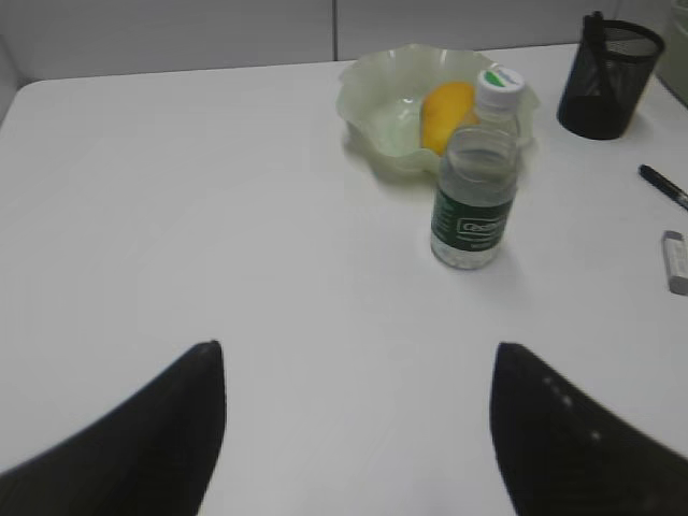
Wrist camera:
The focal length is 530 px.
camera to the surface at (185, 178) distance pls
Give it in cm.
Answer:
53.4
